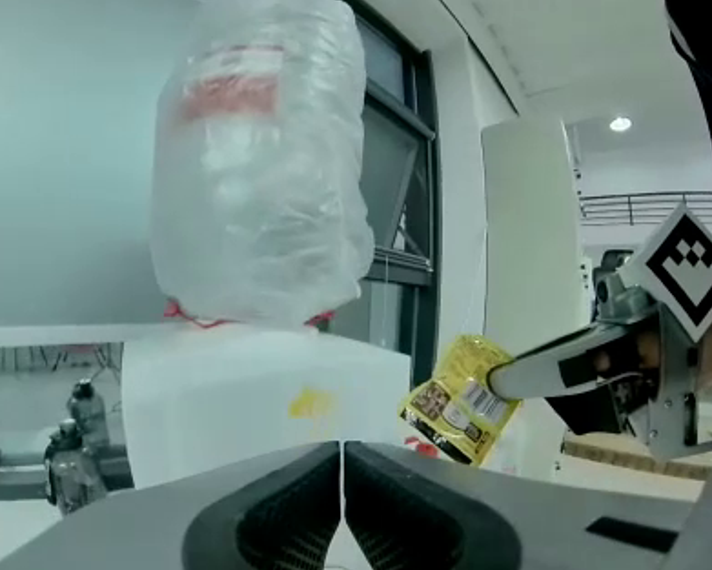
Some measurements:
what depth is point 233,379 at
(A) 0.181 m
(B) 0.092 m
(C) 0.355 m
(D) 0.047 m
A
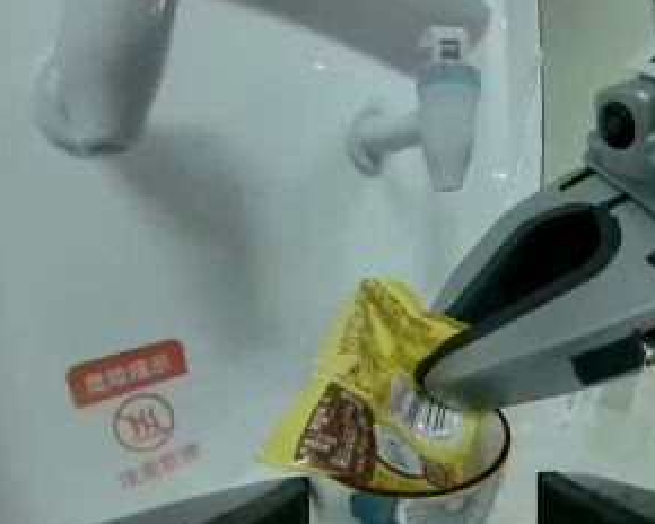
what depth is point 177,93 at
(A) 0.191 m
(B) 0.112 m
B
